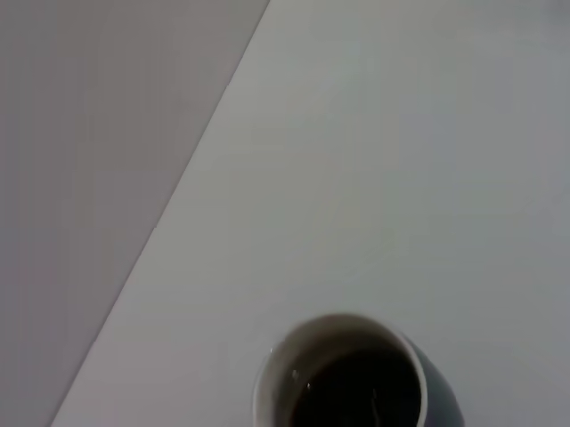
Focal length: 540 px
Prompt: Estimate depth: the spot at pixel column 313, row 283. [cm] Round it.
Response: ~39 cm

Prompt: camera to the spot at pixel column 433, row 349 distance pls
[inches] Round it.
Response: ~13 in

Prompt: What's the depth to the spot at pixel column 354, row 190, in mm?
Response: ~427 mm

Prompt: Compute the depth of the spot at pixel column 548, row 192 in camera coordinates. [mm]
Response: ~362 mm

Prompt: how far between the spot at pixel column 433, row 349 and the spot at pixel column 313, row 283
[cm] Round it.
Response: ~10 cm

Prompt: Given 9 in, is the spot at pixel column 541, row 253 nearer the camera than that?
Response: nope

